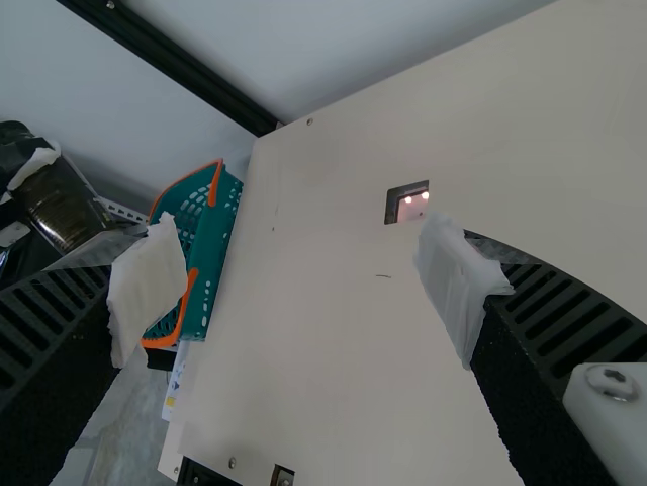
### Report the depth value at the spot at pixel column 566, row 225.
36.4 cm

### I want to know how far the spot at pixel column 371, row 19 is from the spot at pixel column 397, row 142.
18.5 cm

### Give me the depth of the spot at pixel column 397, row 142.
54.1 cm

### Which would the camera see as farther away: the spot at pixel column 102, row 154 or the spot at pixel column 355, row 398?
the spot at pixel column 102, row 154

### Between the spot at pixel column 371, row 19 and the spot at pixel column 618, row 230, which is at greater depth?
the spot at pixel column 371, row 19

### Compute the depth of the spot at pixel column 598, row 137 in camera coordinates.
36.9 cm

